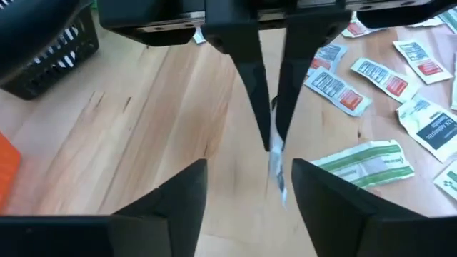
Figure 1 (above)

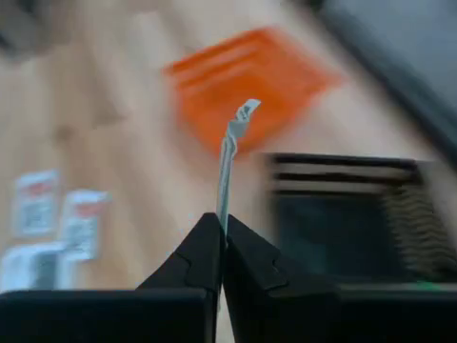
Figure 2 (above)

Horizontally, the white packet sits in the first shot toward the right.
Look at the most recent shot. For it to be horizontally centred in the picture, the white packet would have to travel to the right.
